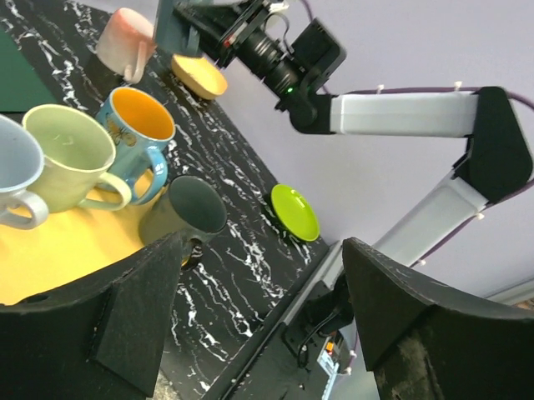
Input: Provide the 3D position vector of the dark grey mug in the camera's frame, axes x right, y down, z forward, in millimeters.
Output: -106, 8, 440
